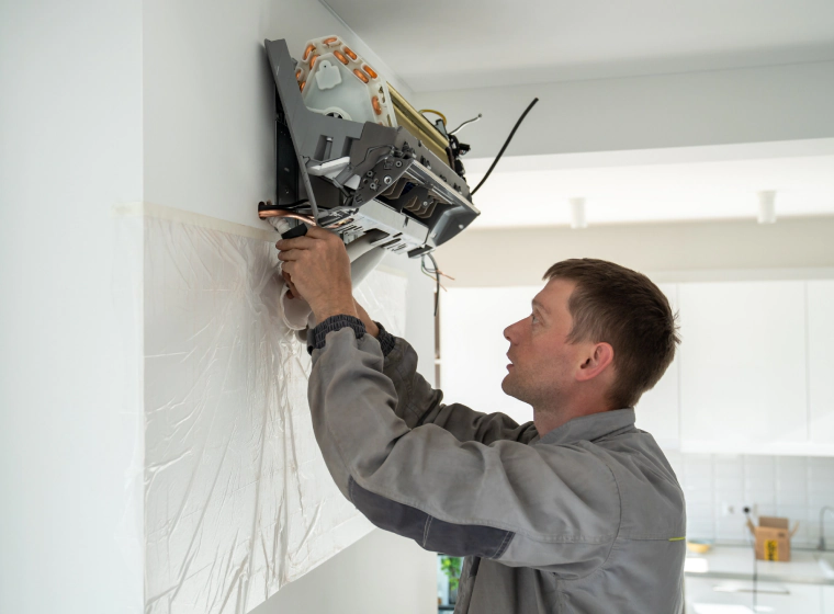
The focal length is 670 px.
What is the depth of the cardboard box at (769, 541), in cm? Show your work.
Edge pixels: (747, 525), (798, 525)
Physical span ~ 26.2 cm
Span in the image = 798 - 747 = 51 px
Depth = focal length * physical span / span in the image = 670 * 26.2 / 51 = 344.2 cm
